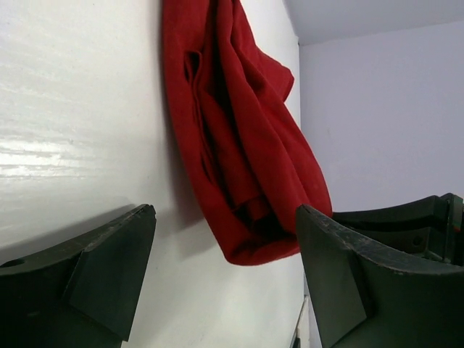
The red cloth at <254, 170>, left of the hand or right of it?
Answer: right
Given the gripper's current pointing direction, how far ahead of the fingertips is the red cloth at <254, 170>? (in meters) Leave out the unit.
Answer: 0.03
